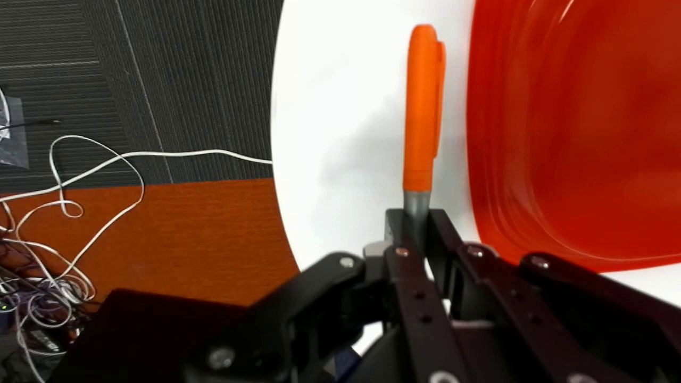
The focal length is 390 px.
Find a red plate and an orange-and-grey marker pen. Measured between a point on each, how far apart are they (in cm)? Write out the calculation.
Red plate: at (575, 69), depth ≈ 20.9 cm
Orange-and-grey marker pen: at (426, 48), depth ≈ 14.4 cm
Difference in the image plane ≈ 9.5 cm
Depth difference = 20.9 − 14.4 = 6.5 cm
Straight-line distance = √(difference in the image plane² + depth difference²) = √(9.5² + 6.5²) = 11.5 cm
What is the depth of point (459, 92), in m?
0.223
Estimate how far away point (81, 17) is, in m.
0.889
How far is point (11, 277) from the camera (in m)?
1.241
